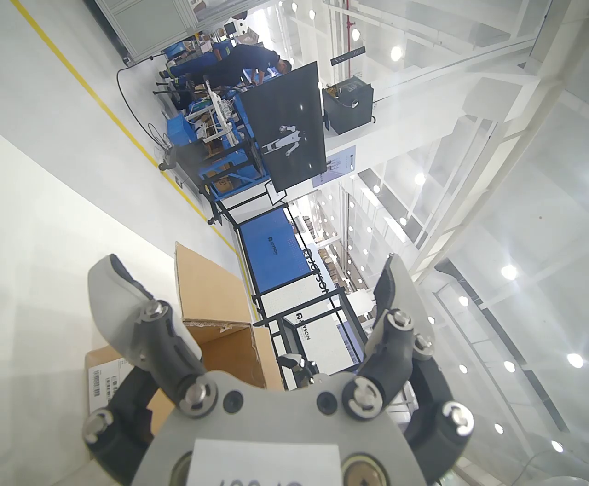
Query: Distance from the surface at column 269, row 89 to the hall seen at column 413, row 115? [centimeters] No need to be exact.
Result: approx 278 cm
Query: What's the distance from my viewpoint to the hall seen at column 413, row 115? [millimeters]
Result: Looks like 3537 mm.
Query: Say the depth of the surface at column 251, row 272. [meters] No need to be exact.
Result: 3.71 m.
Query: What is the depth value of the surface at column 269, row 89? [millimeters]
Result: I'd say 2124 mm.
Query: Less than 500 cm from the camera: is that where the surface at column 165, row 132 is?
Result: yes
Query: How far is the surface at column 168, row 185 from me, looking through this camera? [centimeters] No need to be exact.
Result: The camera is 228 cm from the surface at column 168, row 185.
